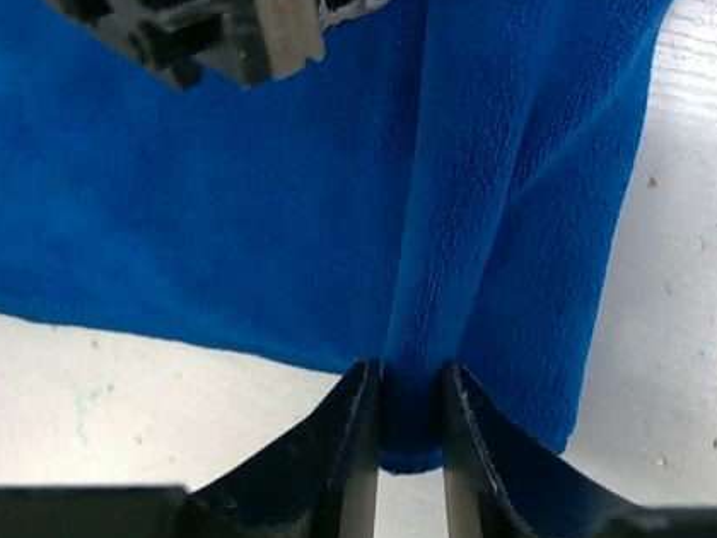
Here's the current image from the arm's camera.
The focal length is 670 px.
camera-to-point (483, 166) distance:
13.6 cm.
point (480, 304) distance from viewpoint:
15.2 cm.
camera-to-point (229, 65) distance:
7.0 cm.
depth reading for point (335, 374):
20.1 cm.
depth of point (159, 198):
19.3 cm.
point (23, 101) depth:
20.6 cm.
